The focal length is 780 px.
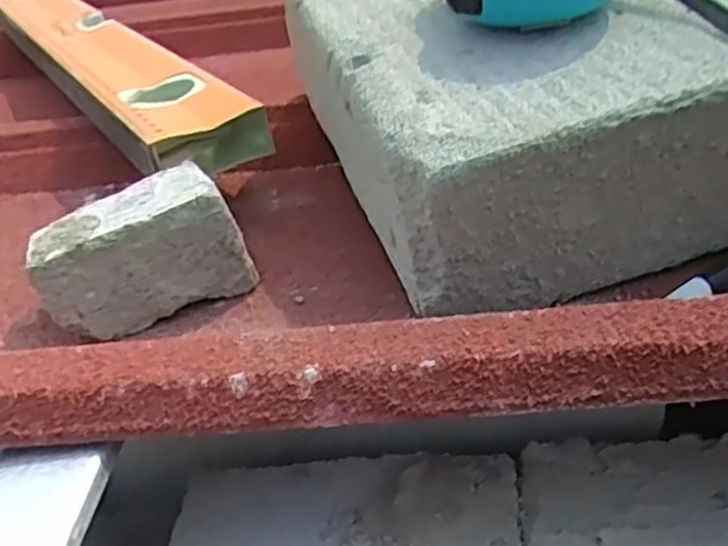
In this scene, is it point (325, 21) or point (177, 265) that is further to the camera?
point (325, 21)

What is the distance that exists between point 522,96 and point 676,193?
2.55 inches

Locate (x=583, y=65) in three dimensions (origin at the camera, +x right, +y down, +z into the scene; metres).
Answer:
(0.077, -0.073, 0.271)

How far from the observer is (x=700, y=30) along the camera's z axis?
278 millimetres

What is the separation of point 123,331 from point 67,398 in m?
0.077

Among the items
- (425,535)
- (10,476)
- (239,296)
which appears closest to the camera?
(10,476)

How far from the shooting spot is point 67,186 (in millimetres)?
463

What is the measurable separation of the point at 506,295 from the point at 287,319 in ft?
0.289

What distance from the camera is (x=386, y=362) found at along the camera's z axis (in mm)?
225

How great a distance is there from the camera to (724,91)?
0.248 m

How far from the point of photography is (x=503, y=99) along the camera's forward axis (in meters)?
0.263

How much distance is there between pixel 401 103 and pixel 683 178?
3.97 inches

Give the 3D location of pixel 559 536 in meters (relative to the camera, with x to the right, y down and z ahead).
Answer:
(0.065, 0.087, 0.254)

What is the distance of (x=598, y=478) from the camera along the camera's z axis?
273 mm

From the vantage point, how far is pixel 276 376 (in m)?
0.229

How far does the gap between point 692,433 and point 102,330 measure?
228 mm

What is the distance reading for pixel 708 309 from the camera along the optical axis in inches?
8.54

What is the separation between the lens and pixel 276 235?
0.369 metres

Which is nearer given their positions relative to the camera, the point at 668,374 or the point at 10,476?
the point at 668,374

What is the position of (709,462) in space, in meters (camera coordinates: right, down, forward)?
(0.124, 0.068, 0.273)

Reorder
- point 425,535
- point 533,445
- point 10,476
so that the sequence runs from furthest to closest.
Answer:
1. point 533,445
2. point 425,535
3. point 10,476

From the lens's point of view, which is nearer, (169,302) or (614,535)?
(614,535)

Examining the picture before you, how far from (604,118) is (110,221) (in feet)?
0.610
